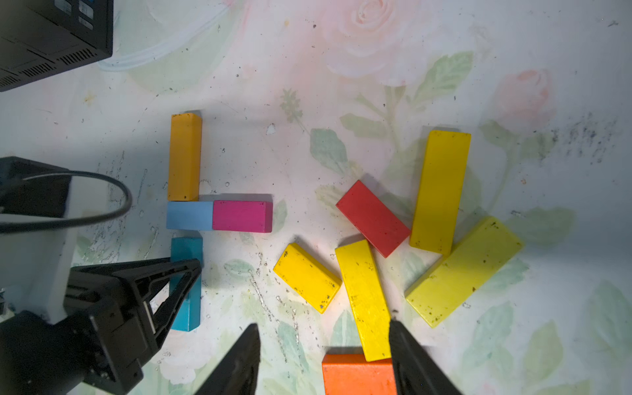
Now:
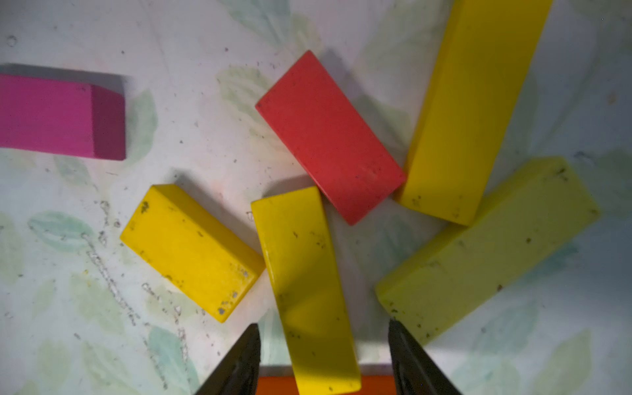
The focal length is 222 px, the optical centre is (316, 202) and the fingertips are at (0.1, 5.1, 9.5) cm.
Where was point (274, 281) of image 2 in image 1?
[347, 289]
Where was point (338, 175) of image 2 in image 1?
[377, 233]
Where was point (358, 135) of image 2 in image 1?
[384, 214]
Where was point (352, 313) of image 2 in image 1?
[390, 306]
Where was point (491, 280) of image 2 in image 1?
[468, 285]
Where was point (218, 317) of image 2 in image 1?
[319, 310]
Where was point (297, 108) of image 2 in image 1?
[355, 204]
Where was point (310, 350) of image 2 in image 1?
[370, 329]
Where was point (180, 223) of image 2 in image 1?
[301, 261]
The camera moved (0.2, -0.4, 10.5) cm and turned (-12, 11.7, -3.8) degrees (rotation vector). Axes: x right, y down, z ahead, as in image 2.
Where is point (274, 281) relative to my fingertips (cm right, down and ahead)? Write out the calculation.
In image 1: (347, 289)
Lens distortion: small, but non-square pixels can throw off triangulation
Depth by eye ≈ 9.7 cm
Right of the camera ≈ -1.9 cm
Down from the camera ≈ 3.2 cm
From the fingertips = (right, down, depth) − fingertips = (-1.9, 3.2, 9.7) − (0.1, 5.1, 9.5) = (-2.0, -1.9, 0.2) cm
Would the fingertips close on that exact spot? maybe
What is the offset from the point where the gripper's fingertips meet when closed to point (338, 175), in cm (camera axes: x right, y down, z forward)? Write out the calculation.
In image 1: (377, 233)
Lens distortion: small, but non-square pixels can throw off triangulation
Depth by eye ≈ 8.8 cm
Right of the camera = (x − centre x) × depth / focal length = (338 − 316) × 8.8 / 222 = 0.9 cm
Down from the camera = (y − centre y) × depth / focal length = (175 − 202) × 8.8 / 222 = -1.1 cm
From the fingertips = (right, down, depth) − fingertips = (0.9, -1.1, 8.8) − (0.1, 5.1, 9.5) = (0.8, -6.2, -0.7) cm
Would the fingertips close on that exact spot? no
